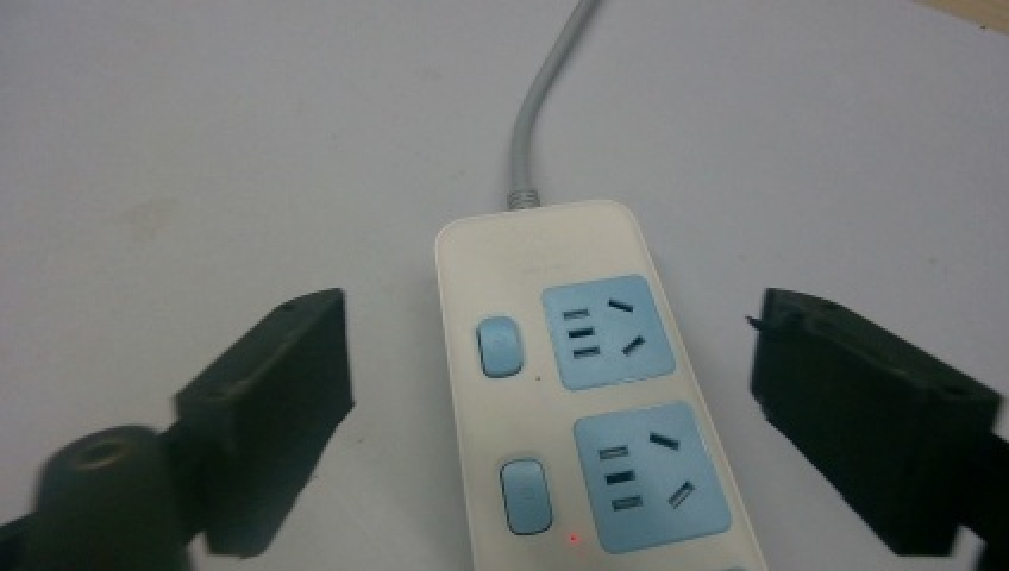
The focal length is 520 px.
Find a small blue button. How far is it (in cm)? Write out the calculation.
Pixel: (498, 339)
Edges: (495, 316), (505, 377)
Span in pixels = sqrt((505 - 495)^2 + (377 - 316)^2) = 62 px
Physical span ≈ 1.9 cm
Depth = focal length * physical span / span in pixels = 520 * 1.9 / 62 = 15.9 cm
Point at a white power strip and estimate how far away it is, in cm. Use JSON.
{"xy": [600, 484], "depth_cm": 13.4}
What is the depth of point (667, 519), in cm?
12.9
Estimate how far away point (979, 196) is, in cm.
22.2
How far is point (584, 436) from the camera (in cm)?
14.0
